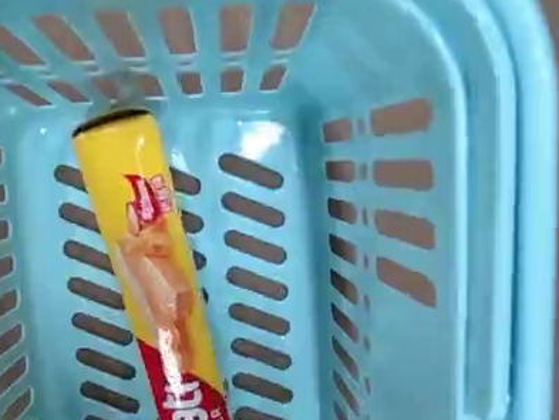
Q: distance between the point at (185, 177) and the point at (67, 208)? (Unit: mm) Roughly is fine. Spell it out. Seventy millimetres.
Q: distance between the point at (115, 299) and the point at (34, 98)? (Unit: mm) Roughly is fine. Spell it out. One hundred twenty-one millimetres.
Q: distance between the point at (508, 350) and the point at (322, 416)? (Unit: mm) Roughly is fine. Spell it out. Two hundred one millimetres.
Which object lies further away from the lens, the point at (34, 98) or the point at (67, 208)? The point at (67, 208).
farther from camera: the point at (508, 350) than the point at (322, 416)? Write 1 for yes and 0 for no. 0
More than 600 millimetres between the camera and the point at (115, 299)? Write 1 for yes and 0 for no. 0
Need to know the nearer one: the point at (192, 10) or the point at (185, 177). The point at (192, 10).
